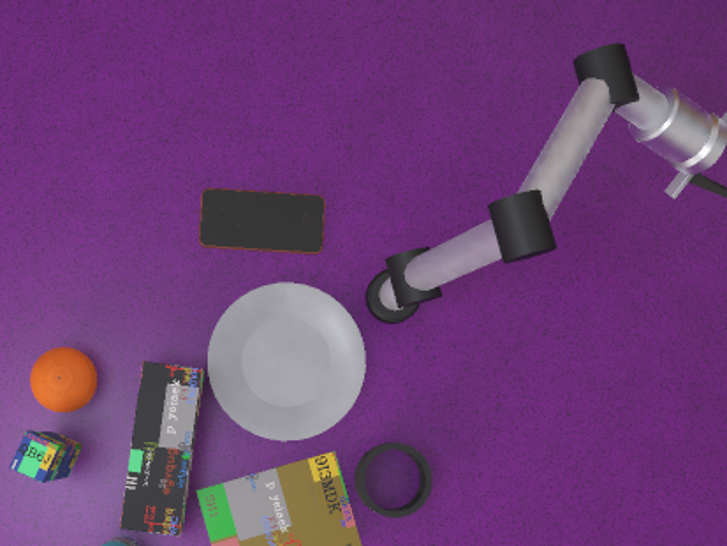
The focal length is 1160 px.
Which is nearest the camera out of the phone at pixel <261, 221> and the box at pixel <46, 457>?
The box, by the look of it.
Check whether the distance from the camera to the surface at <314, 159> is below 0.8m.
No
What's the depth of the plate at pixel <286, 361> in this frame?
Somewhere near 1.47m.
Between the box at pixel <46, 457> and the plate at pixel <286, 361>, what's the distance?
They're about 0.35m apart.
I want to know how far the book at pixel <279, 518> is from the camera.
About 1.44m from the camera.
Taking depth into account, what's the distance between the book at pixel <279, 518> and the phone at pixel <261, 221>?
Close to 0.38m.
please estimate depth for the surface at <359, 66>
Close to 1.54m.
The surface at <660, 189>: less than 0.76m from camera?
No
